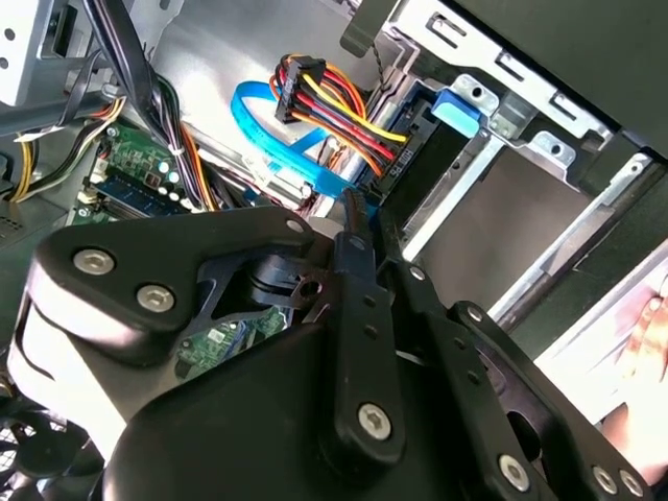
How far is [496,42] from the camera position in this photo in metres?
0.123

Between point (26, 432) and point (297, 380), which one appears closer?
point (297, 380)

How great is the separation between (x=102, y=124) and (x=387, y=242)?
24.2 cm

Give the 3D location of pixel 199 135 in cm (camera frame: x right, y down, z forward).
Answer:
(-9.9, -8.4, 30.8)

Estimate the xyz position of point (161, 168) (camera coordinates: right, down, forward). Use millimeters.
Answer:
(-124, -57, 297)

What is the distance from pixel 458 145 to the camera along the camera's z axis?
0.502ft

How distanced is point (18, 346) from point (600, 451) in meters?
0.121

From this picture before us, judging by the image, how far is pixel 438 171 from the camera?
158 mm

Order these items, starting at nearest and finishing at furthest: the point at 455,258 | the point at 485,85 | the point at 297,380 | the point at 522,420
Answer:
the point at 297,380 → the point at 522,420 → the point at 485,85 → the point at 455,258

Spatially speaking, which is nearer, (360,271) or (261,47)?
(360,271)

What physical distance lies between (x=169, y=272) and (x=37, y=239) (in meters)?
0.302

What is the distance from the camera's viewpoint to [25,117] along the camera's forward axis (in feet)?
0.670

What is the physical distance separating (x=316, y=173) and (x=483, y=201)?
0.149 metres

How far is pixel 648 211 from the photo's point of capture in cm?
13.8

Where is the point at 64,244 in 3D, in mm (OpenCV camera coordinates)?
(-48, 0, 73)

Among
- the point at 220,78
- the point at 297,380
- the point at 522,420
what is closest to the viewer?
the point at 297,380

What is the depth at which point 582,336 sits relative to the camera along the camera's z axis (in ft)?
1.216

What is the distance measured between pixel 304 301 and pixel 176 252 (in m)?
0.042

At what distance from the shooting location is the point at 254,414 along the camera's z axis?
0.066 meters

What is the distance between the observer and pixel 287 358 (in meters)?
0.080

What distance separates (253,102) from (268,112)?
1.3 centimetres

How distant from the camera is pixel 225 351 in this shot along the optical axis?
376mm

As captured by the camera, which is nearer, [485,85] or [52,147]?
[485,85]
